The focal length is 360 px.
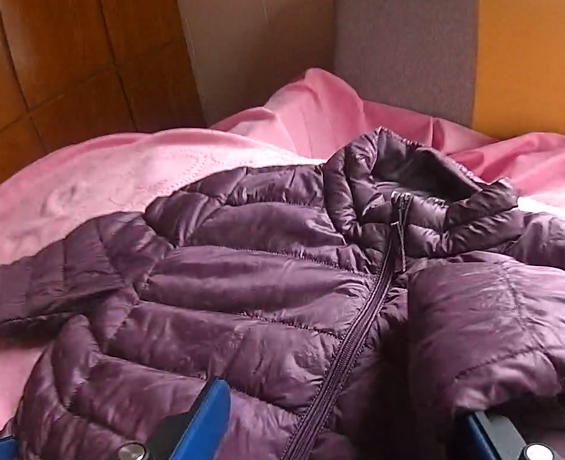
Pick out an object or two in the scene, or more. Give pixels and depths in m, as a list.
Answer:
- pink bedspread [38,179]: 0.614 m

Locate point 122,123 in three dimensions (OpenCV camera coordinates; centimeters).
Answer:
(-60.8, -41.7, 125.8)

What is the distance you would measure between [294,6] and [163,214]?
43.12 inches

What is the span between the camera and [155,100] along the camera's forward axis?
53.84 inches

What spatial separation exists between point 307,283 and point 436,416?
133 millimetres

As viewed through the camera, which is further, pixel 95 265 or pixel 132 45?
pixel 132 45

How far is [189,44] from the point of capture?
1.382 m

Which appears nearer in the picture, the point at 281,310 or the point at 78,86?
the point at 281,310

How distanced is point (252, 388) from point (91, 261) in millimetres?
189

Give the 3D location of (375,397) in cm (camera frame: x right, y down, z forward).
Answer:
(4.3, 7.8, 15.6)

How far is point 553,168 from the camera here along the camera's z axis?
1.900 ft

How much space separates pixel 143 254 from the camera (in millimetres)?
272

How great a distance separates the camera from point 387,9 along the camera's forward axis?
763 millimetres

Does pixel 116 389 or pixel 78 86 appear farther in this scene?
pixel 78 86

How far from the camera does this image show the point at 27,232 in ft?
1.438

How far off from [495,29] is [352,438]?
0.874 meters

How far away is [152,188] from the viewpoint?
1.369 ft

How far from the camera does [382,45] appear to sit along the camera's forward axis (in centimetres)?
80.2
